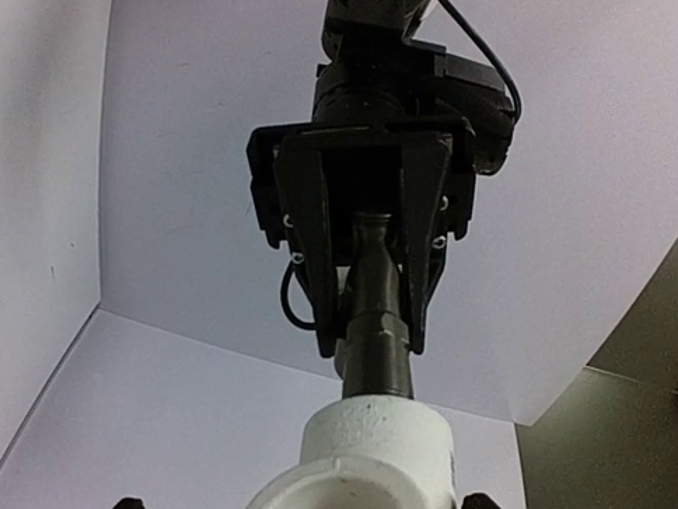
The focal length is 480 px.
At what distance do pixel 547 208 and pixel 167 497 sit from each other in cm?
74.3

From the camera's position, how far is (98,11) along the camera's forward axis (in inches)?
20.96

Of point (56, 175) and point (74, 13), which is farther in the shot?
point (56, 175)

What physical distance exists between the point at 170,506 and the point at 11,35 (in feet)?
2.228

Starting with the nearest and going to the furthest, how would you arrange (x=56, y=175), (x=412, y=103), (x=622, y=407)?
(x=412, y=103) → (x=56, y=175) → (x=622, y=407)

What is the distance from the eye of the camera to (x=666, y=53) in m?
0.544

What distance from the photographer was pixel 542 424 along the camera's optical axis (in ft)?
3.510

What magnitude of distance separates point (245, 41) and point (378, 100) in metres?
0.436

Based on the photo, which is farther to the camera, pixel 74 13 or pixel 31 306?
pixel 31 306

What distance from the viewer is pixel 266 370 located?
36.37 inches

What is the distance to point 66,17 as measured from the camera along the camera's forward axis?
462 mm

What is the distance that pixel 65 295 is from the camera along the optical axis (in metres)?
0.693

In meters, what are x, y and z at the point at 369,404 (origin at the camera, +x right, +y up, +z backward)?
(0.007, -0.032, -0.101)

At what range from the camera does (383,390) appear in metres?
0.117

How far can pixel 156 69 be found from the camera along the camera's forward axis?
61.9cm

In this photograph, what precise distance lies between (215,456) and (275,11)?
690 millimetres

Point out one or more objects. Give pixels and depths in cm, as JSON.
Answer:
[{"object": "white elbow", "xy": [343, 501], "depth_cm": 8.2}]

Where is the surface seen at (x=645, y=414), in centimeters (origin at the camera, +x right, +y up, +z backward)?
(95.4, -47.5, -123.4)
